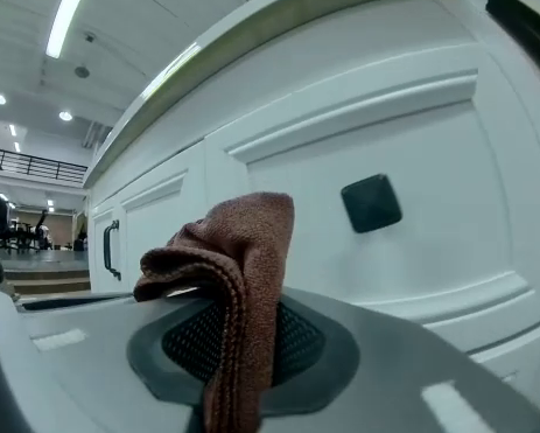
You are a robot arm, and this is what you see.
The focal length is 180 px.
(1) Need depth of the spot at pixel (259,79) from the camera. In cm, please. Use a full sentence.
Solution: From where the picture was taken, the spot at pixel (259,79) is about 15.1 centimeters away.
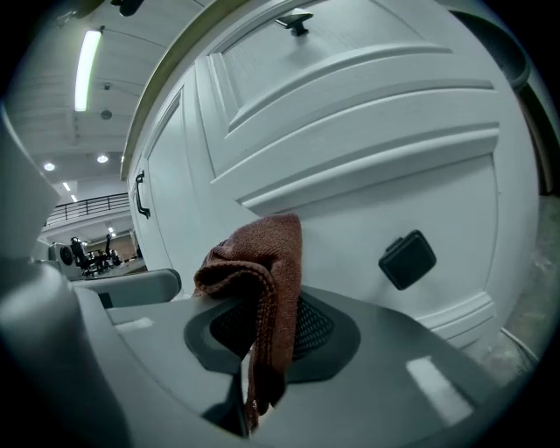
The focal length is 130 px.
(2) Need depth of the cloth at pixel (259,271) from the camera. In cm, please. Use a full sentence.
Solution: From where the picture was taken, the cloth at pixel (259,271) is about 7.5 centimeters away.
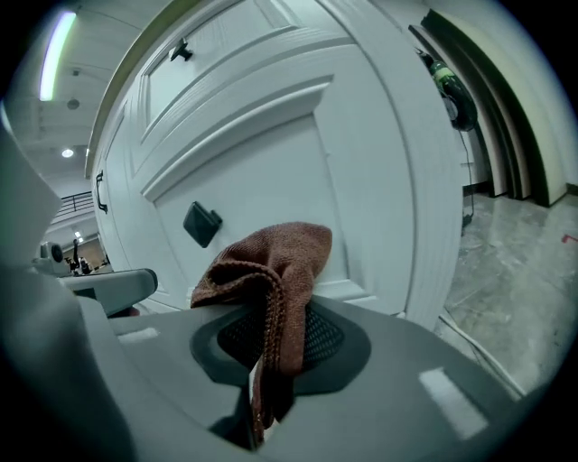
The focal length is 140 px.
(3) Need depth of the spot at pixel (192,113) from the camera. In cm, please. Use a full sentence.
Solution: From where the picture was taken, the spot at pixel (192,113) is about 8.5 centimeters away.
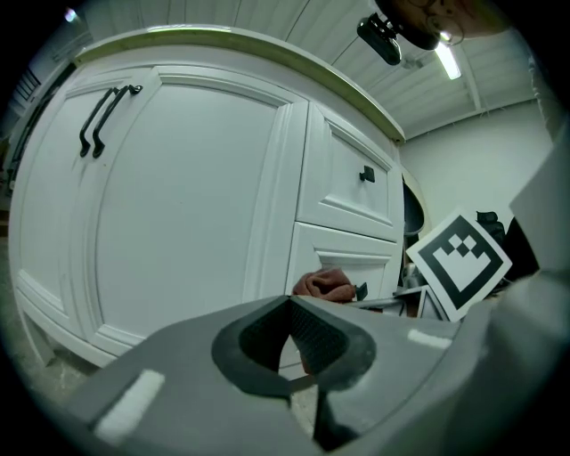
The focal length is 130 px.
(4) Need depth of the spot at pixel (297,267) from the camera. In cm, please. Use a full sentence.
Solution: From where the picture was taken, the spot at pixel (297,267) is about 16.5 centimeters away.
